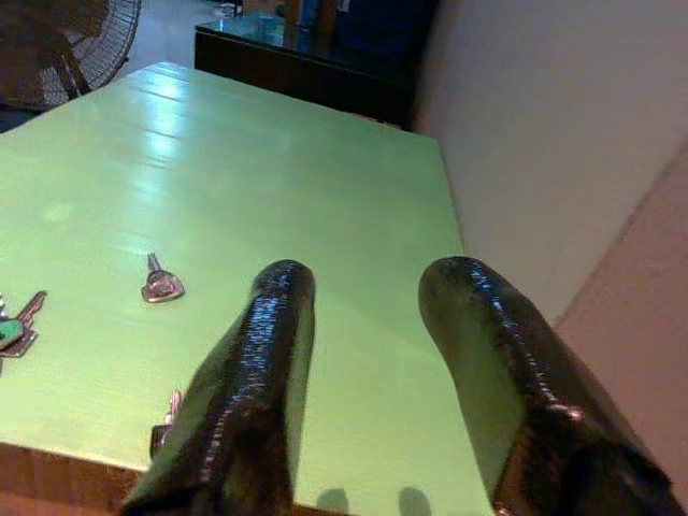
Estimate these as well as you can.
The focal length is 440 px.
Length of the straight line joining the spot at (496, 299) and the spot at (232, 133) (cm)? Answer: About 50.9 cm.
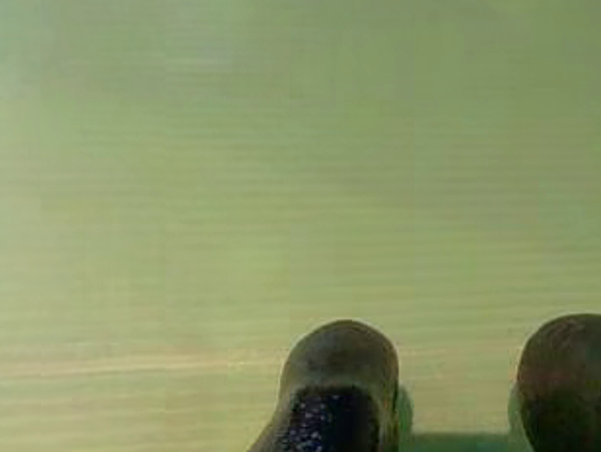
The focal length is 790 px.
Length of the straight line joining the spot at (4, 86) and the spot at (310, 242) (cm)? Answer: About 6.5 cm.
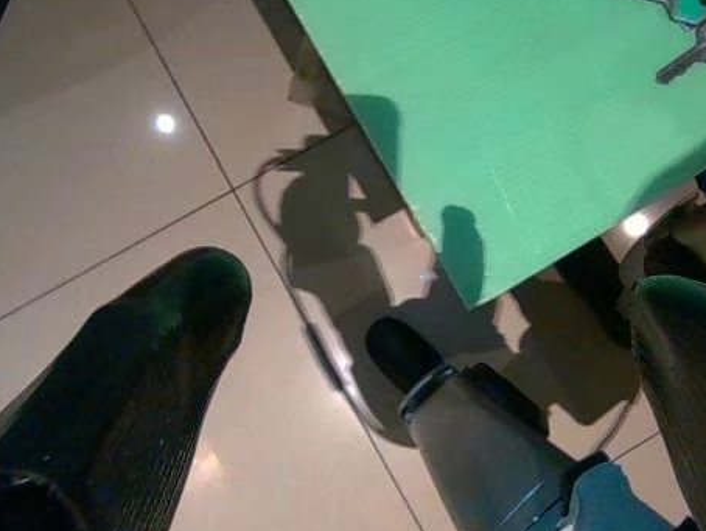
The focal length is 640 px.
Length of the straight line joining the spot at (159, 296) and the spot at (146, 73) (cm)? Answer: About 76.0 cm.
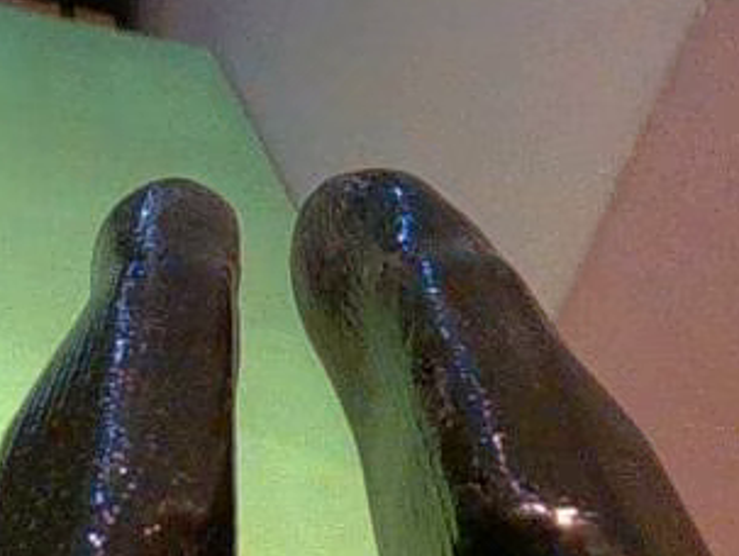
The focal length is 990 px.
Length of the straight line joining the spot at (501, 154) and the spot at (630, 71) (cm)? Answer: About 7.3 cm.
